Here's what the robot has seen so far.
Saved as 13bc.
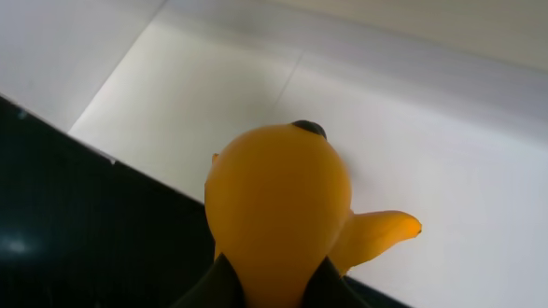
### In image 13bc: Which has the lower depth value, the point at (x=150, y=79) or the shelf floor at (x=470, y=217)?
shelf floor at (x=470, y=217)

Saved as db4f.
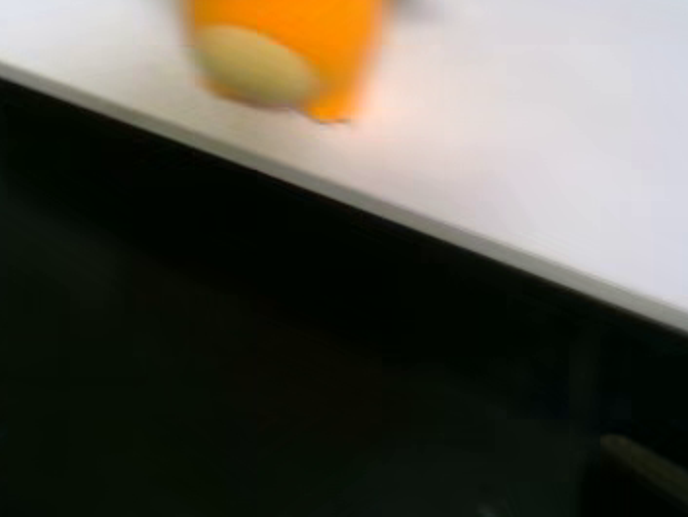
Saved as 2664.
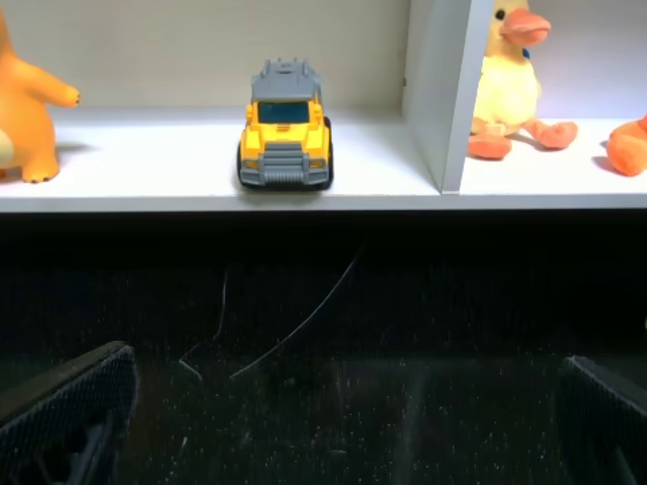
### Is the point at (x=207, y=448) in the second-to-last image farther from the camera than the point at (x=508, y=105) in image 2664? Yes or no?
no

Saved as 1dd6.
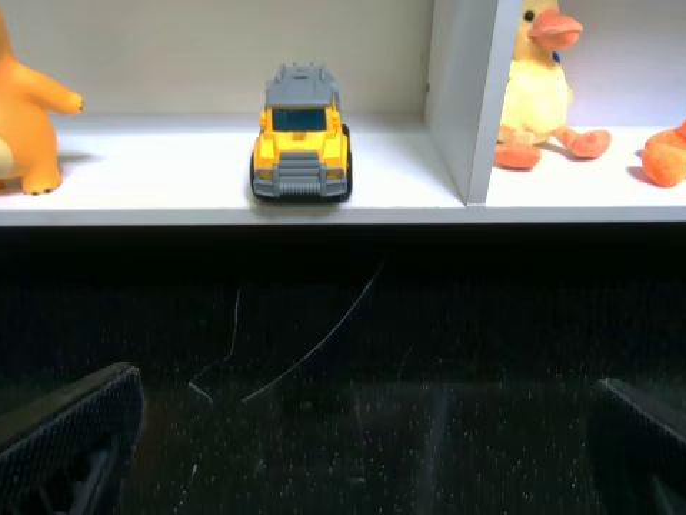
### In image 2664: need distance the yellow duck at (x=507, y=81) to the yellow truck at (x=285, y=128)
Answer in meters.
0.186

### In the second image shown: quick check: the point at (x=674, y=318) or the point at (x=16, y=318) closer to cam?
point at (x=674, y=318)

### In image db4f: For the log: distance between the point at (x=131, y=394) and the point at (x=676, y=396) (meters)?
0.236

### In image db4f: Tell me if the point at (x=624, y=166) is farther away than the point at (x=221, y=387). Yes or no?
no

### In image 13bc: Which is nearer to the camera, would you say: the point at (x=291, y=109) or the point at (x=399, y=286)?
point at (x=399, y=286)

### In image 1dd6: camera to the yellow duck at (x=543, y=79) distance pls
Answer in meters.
0.339

